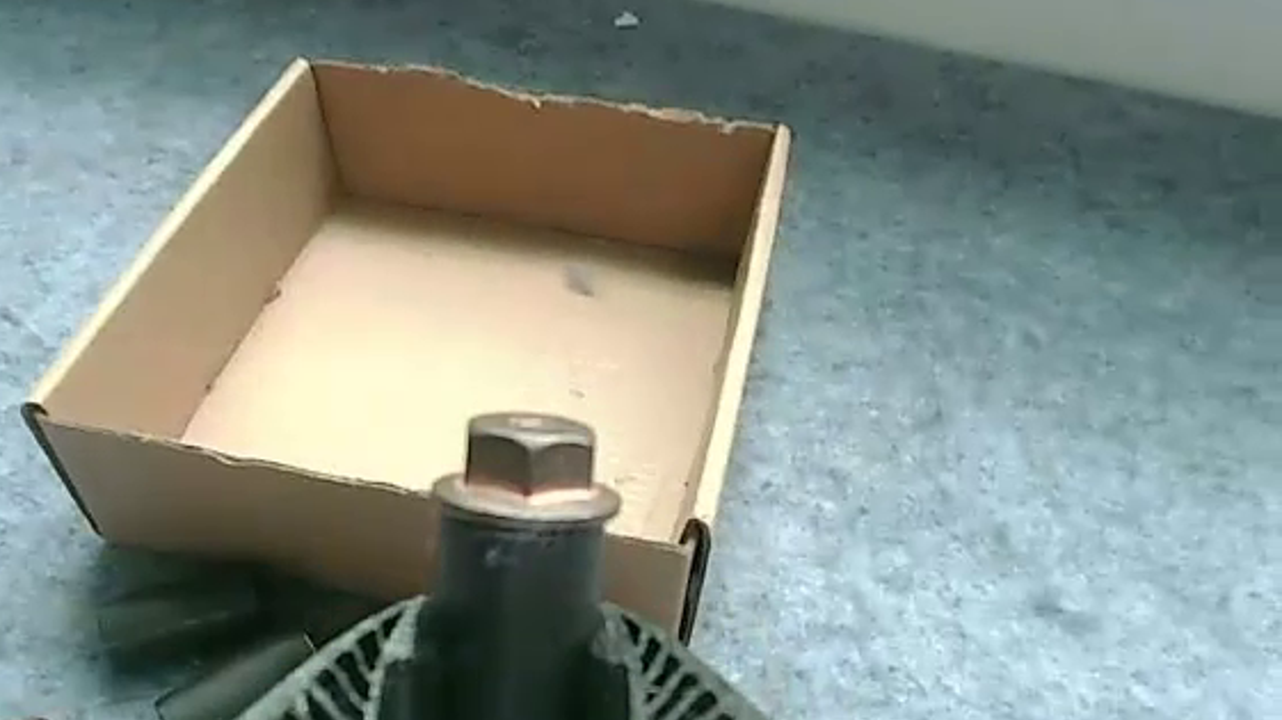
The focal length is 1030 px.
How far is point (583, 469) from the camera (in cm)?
11.4
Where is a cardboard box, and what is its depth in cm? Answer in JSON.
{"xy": [417, 250], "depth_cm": 33.3}
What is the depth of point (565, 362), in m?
0.30
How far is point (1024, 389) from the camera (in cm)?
30.1
